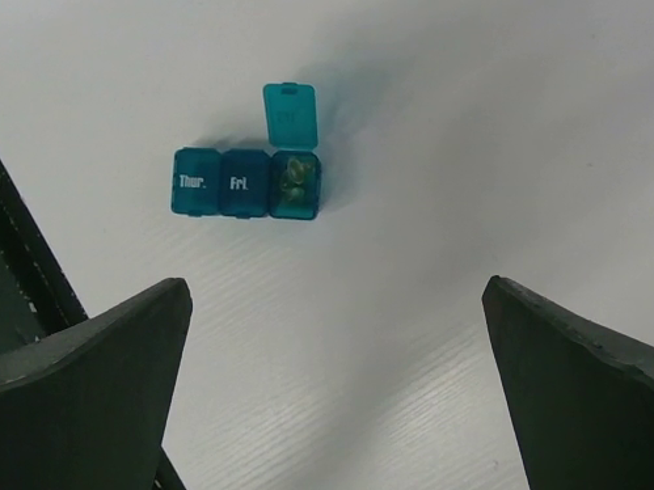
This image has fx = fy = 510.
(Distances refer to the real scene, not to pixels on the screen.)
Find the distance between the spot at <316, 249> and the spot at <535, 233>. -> Approximately 0.130 m.
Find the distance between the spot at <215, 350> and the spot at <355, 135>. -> Approximately 0.159 m.
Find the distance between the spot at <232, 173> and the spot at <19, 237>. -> Approximately 0.166 m.
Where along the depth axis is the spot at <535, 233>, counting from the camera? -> Approximately 0.296 m.
